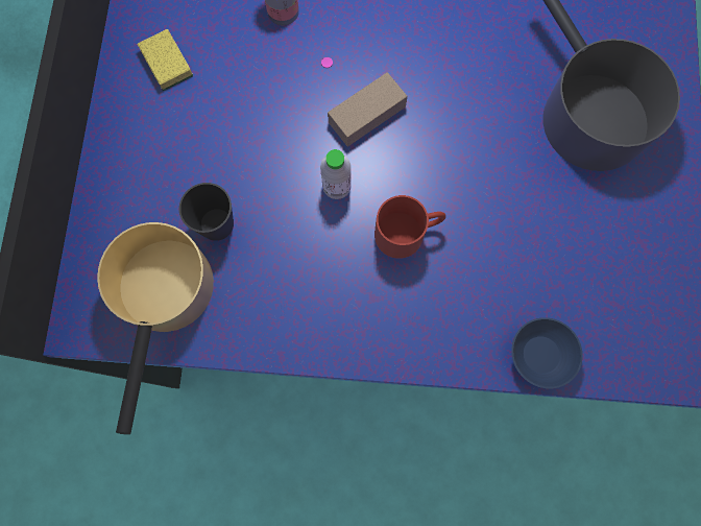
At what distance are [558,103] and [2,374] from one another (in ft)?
5.885

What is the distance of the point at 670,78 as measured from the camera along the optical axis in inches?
43.90

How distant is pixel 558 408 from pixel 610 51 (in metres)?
1.172

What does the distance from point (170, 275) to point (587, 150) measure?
0.754 metres

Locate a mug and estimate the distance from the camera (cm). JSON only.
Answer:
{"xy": [403, 225], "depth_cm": 115.9}

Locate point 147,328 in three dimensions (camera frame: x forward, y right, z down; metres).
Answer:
(1.027, -0.321, 0.103)

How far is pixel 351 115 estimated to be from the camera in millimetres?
1169

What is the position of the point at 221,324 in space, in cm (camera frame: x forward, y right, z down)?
(112.2, -22.3, 10.5)

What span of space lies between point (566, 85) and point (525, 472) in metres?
1.195

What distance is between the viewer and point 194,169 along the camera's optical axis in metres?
1.190

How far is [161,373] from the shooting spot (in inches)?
70.59

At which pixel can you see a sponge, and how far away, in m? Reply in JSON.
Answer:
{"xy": [165, 60], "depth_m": 1.212}

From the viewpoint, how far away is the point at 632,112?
3.974ft

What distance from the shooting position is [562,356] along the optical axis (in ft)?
3.613

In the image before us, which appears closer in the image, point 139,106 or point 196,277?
point 196,277

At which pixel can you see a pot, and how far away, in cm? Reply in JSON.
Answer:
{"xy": [152, 291], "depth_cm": 113.1}

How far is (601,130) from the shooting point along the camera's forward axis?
3.944 feet

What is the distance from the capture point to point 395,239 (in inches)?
45.41

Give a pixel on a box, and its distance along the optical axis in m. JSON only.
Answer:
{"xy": [367, 109], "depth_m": 1.171}
